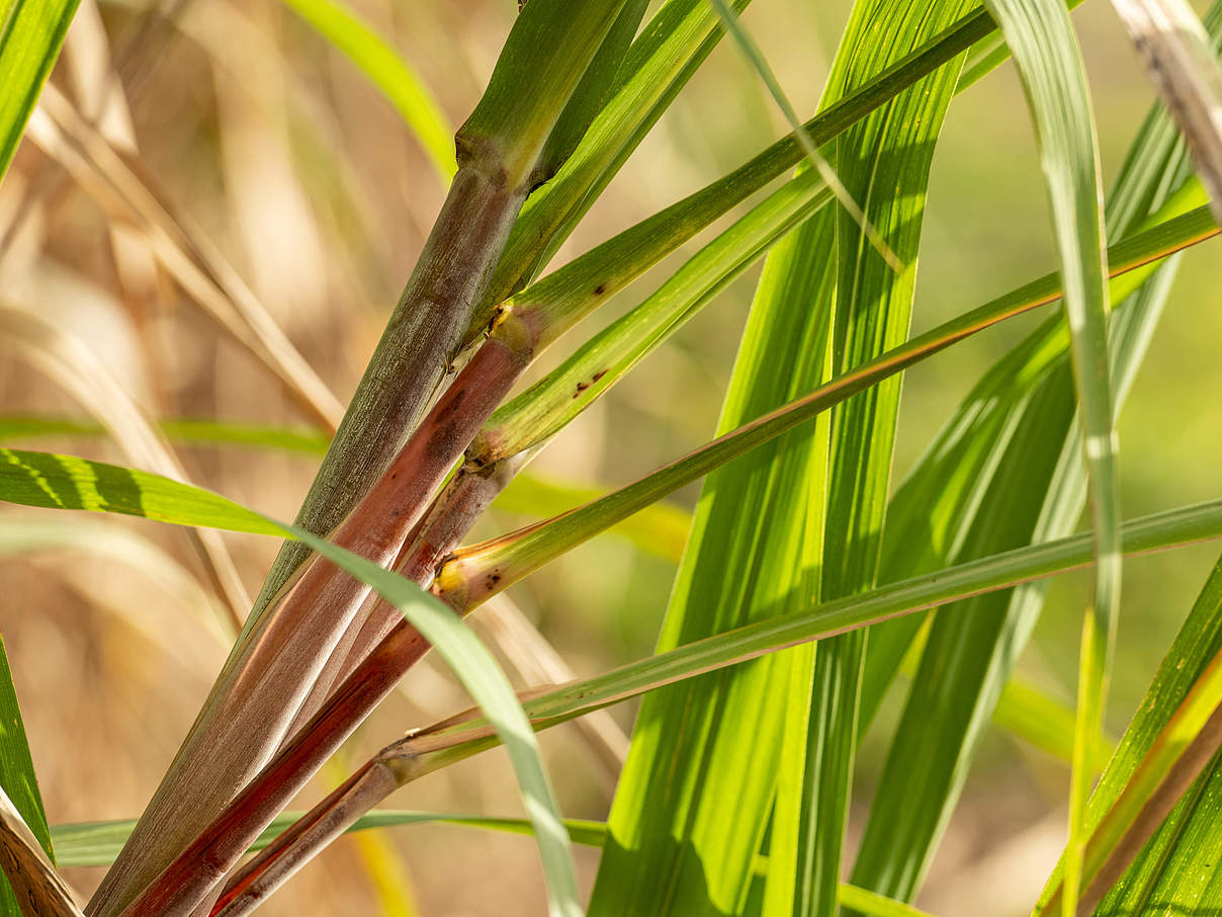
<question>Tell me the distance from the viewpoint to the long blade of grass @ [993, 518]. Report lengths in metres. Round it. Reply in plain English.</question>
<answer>The camera sees the long blade of grass @ [993, 518] at a depth of 0.30 m.</answer>
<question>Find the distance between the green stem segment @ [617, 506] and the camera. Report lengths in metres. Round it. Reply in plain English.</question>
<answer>The camera is separated from the green stem segment @ [617, 506] by 0.20 m.</answer>
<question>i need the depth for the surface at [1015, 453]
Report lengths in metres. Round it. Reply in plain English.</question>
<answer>The surface at [1015, 453] has a depth from the camera of 0.30 m.</answer>
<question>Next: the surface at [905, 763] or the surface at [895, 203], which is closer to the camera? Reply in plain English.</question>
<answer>Comparing the surface at [905, 763] and the surface at [895, 203], the smaller distance from the camera belongs to the surface at [895, 203].</answer>
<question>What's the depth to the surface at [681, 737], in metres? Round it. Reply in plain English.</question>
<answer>The camera depth at the surface at [681, 737] is 0.25 m.</answer>
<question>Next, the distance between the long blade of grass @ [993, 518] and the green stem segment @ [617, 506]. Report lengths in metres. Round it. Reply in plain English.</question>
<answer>The vector from the long blade of grass @ [993, 518] to the green stem segment @ [617, 506] has a length of 0.13 m.</answer>
